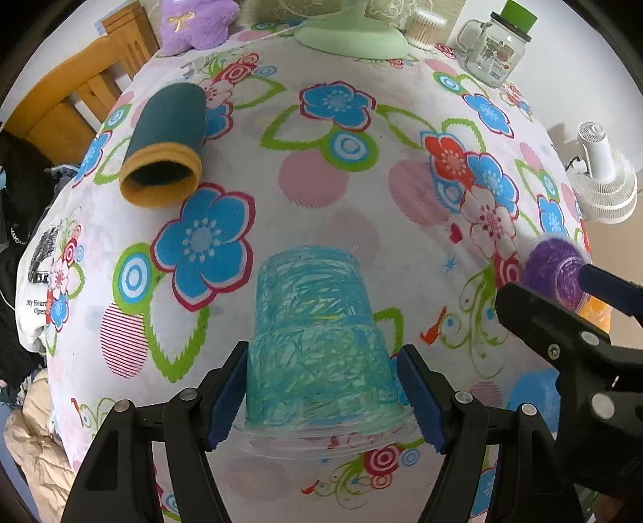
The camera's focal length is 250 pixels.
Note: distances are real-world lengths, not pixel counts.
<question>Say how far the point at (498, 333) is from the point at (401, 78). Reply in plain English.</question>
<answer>Close to 30.2 centimetres.</answer>
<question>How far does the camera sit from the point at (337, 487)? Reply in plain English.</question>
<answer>13.5 centimetres or so.</answer>
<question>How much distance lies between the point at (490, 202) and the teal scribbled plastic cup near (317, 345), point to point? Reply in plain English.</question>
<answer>approx 21.7 centimetres</answer>
